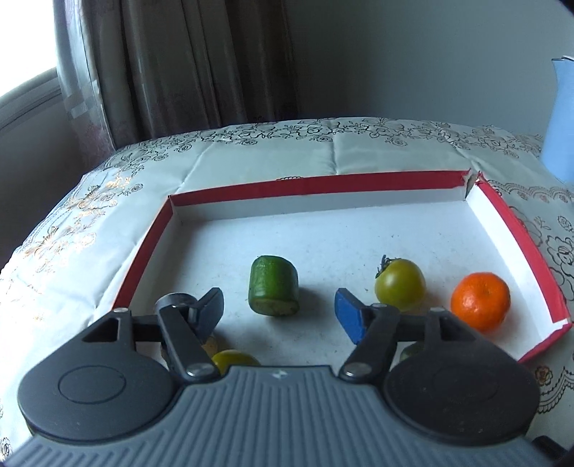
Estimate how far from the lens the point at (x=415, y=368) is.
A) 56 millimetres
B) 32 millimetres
A) 56 millimetres
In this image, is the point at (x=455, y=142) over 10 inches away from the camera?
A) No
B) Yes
B) Yes
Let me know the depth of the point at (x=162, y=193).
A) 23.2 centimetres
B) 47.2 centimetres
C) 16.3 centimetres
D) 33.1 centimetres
D) 33.1 centimetres
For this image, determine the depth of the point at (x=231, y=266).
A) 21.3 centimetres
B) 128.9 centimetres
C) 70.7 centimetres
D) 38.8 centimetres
A) 21.3 centimetres
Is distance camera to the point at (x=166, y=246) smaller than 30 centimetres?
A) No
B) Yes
B) Yes
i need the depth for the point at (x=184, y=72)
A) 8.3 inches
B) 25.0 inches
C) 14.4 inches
B) 25.0 inches
